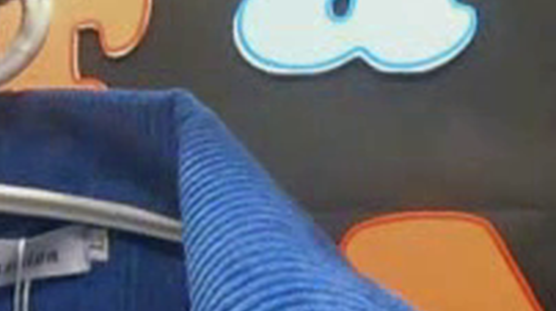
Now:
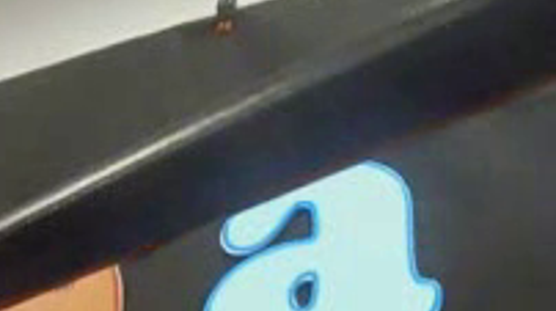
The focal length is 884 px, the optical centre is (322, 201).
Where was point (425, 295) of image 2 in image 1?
[460, 20]
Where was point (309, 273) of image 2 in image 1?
out of view
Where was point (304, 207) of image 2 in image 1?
out of view
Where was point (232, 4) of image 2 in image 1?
out of view
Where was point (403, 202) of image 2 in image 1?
out of view
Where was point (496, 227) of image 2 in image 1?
out of view
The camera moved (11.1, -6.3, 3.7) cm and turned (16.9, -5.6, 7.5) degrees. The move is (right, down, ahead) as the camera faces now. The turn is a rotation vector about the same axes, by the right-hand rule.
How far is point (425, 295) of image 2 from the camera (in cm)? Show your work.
In image 1: (460, 20)
Lens distortion: too large to triangulate
Depth by eye ~ 79.4 cm
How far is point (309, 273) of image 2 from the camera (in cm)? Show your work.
In image 1: out of view, so can't triangulate
Depth by eye ~ 85.5 cm
